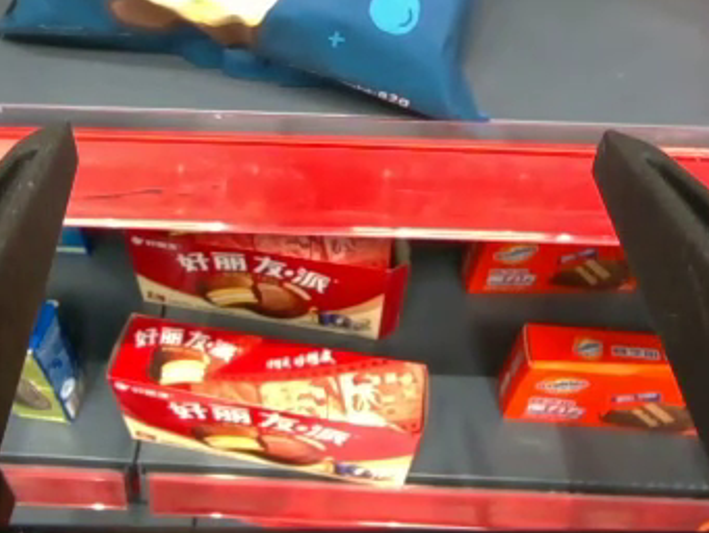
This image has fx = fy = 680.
[INFO] length estimate for the cracker box at 306,409 (inches): 8.9
[INFO] measured depth of the cracker box at 306,409 (inches): 18.9
